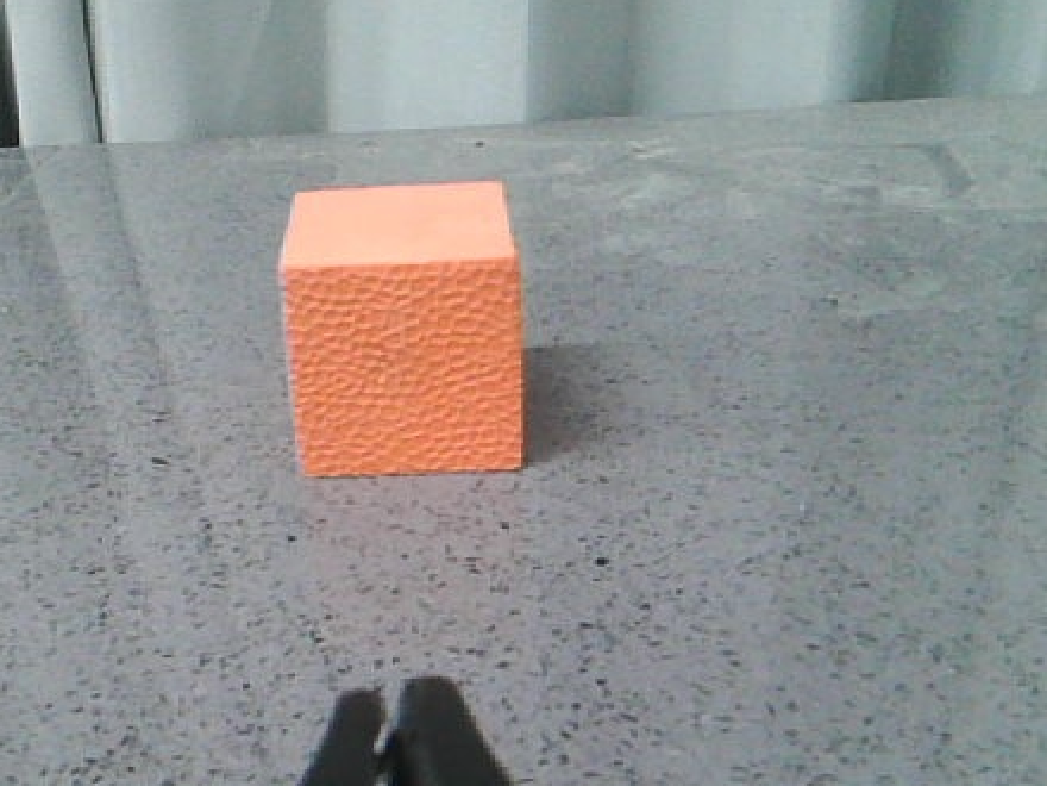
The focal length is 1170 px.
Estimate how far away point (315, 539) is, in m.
0.286
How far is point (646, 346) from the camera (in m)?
0.374
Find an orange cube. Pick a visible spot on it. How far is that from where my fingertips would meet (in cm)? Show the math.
Where the fingertips would meet: at (421, 775), depth ≈ 11.7 cm
Orange cube: at (403, 356), depth ≈ 29.3 cm
Forward = object depth − fingertip depth = 29.3 − 11.7 = 17.6 cm
Right of the fingertips ≈ 0.0 cm
Down from the fingertips ≈ -5.6 cm
Distance = √(forward² + right² + down²) = √(17.6² + 0.0² + (-5.6)²) = 18.5 cm
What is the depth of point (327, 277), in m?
0.282
